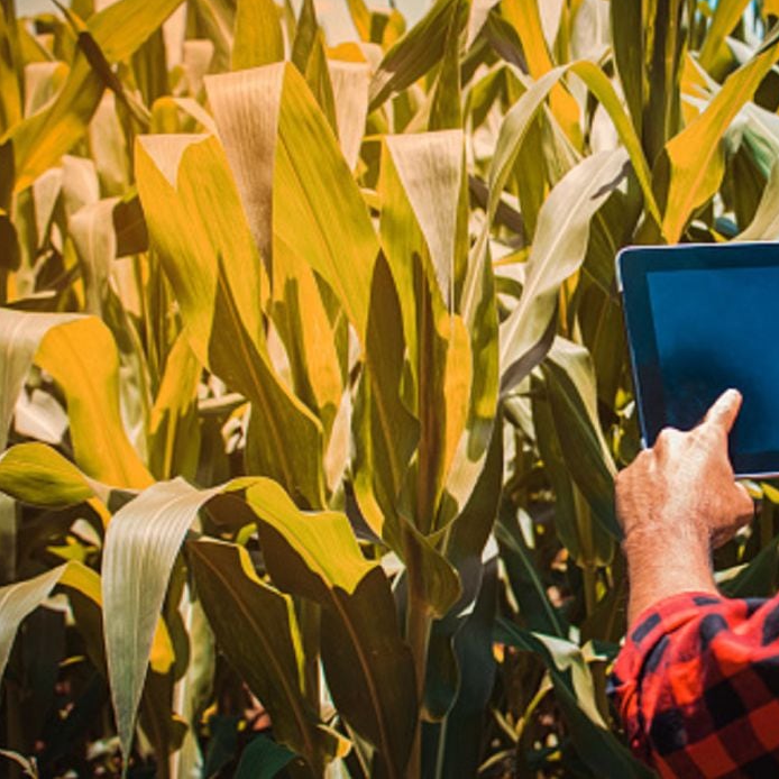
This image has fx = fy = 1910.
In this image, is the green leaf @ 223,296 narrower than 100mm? Yes.
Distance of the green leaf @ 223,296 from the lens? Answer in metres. 1.644m.
